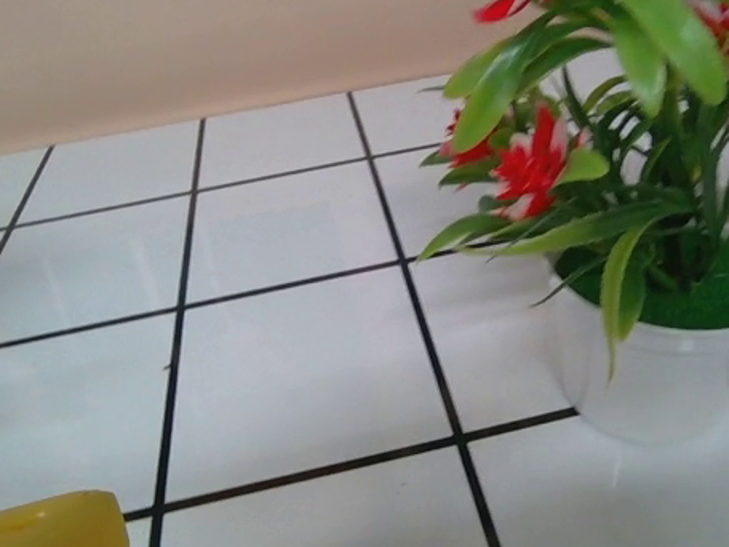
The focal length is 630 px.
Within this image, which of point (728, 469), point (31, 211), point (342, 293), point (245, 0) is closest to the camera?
point (728, 469)

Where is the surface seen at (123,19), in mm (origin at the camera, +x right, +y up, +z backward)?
(-158, 167, -433)

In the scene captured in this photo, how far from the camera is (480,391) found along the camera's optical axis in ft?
0.727

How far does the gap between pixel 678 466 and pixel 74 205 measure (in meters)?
0.333

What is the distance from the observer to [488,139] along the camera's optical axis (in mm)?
164

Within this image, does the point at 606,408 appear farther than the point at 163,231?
No

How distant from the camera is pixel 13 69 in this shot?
1.452 feet

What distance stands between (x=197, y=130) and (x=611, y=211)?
0.339 m

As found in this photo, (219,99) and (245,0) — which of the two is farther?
(219,99)

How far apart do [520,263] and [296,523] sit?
14.5 centimetres

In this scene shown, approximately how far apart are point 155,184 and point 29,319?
0.113m

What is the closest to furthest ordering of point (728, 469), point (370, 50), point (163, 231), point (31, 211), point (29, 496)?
point (728, 469) < point (29, 496) < point (163, 231) < point (31, 211) < point (370, 50)

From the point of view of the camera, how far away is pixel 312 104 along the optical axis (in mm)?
433

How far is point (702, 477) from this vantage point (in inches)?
7.15

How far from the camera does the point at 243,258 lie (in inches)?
12.08

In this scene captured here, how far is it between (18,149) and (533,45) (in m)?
0.444

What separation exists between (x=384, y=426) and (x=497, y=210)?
9.5cm

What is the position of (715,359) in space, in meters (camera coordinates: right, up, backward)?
(0.092, -0.022, -0.158)

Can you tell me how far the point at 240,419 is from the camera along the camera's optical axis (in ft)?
0.752

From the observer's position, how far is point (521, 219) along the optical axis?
0.487ft

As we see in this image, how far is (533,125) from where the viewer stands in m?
0.153

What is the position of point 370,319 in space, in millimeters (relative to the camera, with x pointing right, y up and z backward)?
(3, -19, -260)
